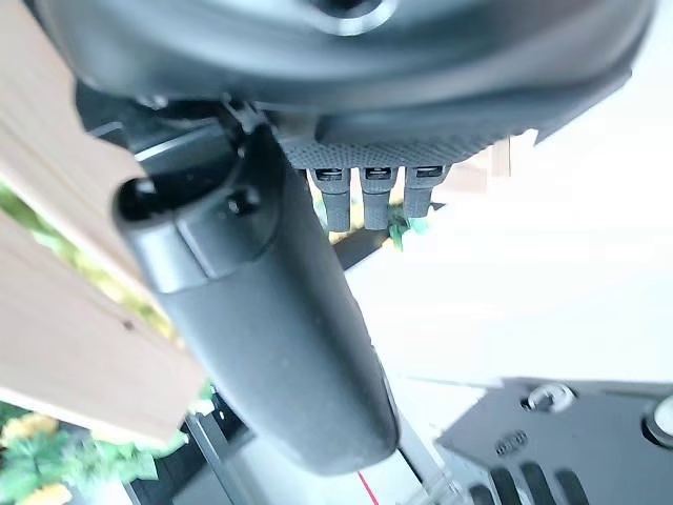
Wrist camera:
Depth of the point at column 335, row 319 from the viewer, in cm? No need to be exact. approximately 7 cm
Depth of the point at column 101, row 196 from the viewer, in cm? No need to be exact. approximately 15 cm
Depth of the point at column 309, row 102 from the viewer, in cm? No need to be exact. approximately 5 cm
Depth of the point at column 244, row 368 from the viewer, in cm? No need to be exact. approximately 7 cm
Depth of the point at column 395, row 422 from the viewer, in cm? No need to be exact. approximately 11 cm
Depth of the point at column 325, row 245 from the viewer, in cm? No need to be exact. approximately 7 cm
